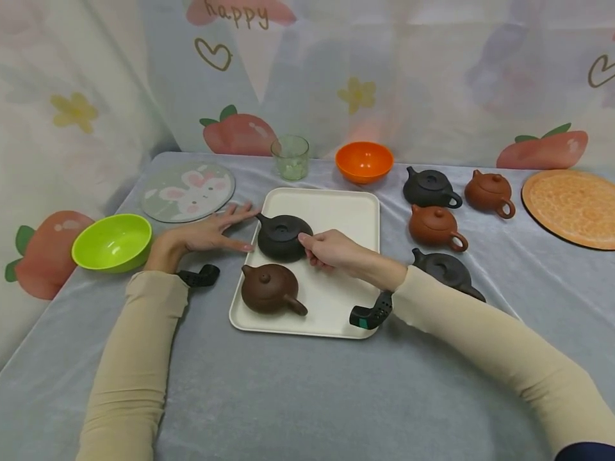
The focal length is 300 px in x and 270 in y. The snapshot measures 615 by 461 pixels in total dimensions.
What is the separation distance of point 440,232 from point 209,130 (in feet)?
1.66

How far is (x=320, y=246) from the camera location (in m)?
0.41

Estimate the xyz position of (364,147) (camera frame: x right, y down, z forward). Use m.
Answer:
(0.114, -0.186, 0.588)

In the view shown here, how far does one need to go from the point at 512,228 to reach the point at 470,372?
29.5 cm

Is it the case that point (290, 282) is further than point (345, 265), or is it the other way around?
point (290, 282)

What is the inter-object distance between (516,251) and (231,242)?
1.567ft

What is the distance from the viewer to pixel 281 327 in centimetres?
43.0

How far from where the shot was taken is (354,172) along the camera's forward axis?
1.895 ft

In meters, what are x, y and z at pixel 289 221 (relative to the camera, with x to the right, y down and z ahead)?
(-0.028, -0.016, 0.487)

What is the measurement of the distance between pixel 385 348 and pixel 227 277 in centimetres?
26.5

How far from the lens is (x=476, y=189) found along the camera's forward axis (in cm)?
52.0

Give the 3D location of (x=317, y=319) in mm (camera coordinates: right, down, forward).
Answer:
(14, 143, 431)

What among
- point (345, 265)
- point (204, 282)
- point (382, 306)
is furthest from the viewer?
point (204, 282)

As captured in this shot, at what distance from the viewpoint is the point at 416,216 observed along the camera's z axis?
48.5cm

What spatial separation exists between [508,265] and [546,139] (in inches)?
11.52

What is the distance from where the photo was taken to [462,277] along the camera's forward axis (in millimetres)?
412

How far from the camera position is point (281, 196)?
579 mm

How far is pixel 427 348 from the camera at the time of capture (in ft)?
1.29

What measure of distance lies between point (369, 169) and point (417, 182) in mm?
101

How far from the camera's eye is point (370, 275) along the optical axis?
369 millimetres

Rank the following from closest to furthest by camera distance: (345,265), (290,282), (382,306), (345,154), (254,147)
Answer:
(382,306)
(345,265)
(290,282)
(345,154)
(254,147)

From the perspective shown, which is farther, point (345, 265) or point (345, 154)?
point (345, 154)

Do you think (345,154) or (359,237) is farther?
(345,154)
